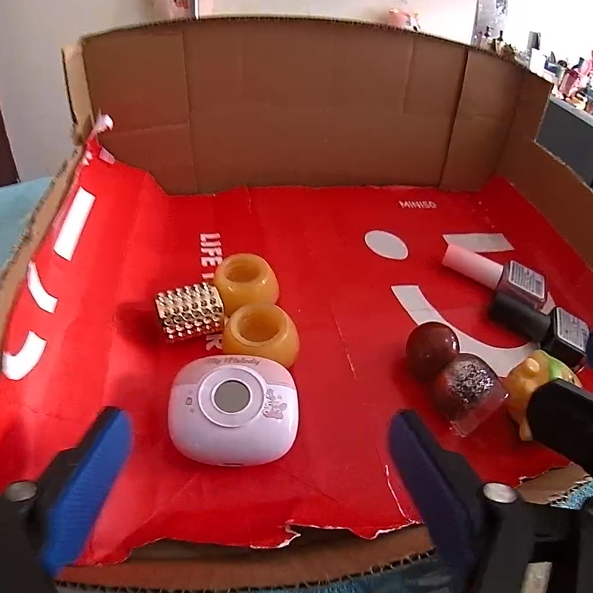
From the middle of the image, which direction, right or left, should a sideways sweep go so that it meets the cardboard box seen at (437, 113) on its way to the border? right
To bring the gold studded cylinder seen at (190, 311) to the middle of the view, should the viewport pan right or left? left
